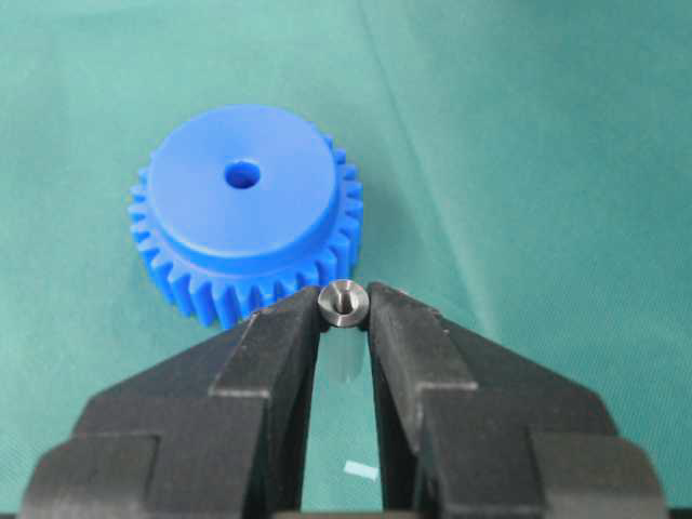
Euclidean the gear @ (247,212)–pixel (80,284) ... 78 mm.
the shaft @ (344,304) distance to camera ... 157 mm.
estimated depth of the gear @ (247,212) ... 249 mm.
lens-to-pixel (600,251) distance ... 285 mm.
farther object (pixel (203,260) | pixel (162,20)) ... Pixel (162,20).
pixel (663,20) z distance from camera ... 345 mm.
farther of pixel (80,284) and pixel (634,71) ... Pixel (634,71).
camera depth of pixel (108,157) ... 303 mm.
